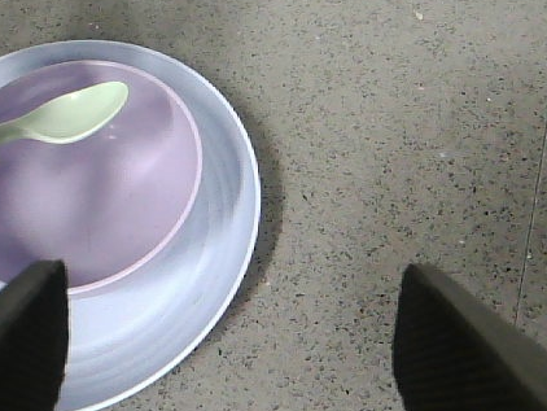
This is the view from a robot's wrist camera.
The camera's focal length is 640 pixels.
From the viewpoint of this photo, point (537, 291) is 35.2cm away.
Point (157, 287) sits 34.7cm from the camera.
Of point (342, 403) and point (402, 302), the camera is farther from point (342, 403).
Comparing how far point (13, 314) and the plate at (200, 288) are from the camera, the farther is the plate at (200, 288).
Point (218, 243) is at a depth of 35.2cm.
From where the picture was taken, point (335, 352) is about 33.8cm away.
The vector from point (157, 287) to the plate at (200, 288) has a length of 2.5cm.
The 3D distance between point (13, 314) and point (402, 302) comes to 6.2cm.
